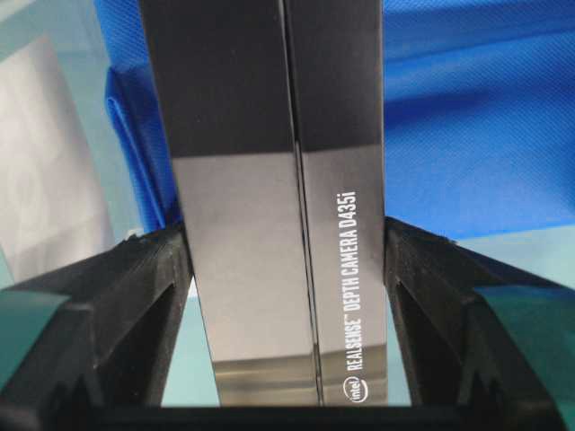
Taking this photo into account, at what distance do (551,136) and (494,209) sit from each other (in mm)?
41

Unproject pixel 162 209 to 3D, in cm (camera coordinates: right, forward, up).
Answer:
(-4.5, 22.6, 0.1)

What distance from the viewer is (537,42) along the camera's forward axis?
0.228 m

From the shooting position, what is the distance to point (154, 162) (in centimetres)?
22.1

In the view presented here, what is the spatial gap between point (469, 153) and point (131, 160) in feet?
0.471

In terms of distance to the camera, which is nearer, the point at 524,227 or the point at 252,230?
the point at 252,230

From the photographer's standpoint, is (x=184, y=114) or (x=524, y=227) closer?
(x=184, y=114)

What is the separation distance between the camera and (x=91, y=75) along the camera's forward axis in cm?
22.6

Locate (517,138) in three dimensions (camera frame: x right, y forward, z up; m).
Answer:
(0.104, 0.248, 0.032)

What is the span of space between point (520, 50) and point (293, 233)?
0.470 feet

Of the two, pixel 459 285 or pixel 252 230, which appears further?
pixel 252 230

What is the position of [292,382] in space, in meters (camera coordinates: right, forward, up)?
(0.005, 0.166, -0.050)

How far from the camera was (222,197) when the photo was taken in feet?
0.466

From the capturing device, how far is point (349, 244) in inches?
5.84

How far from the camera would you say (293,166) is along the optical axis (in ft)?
0.457

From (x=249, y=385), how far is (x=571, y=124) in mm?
180

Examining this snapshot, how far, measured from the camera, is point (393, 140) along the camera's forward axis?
0.805 ft

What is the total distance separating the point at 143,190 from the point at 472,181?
0.144 meters

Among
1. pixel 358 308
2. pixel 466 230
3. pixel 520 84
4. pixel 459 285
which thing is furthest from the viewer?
pixel 466 230

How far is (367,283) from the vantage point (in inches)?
6.02

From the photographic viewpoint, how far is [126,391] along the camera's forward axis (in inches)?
4.85

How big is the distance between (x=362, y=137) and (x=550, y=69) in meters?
0.140

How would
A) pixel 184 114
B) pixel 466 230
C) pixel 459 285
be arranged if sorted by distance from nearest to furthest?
pixel 459 285 < pixel 184 114 < pixel 466 230
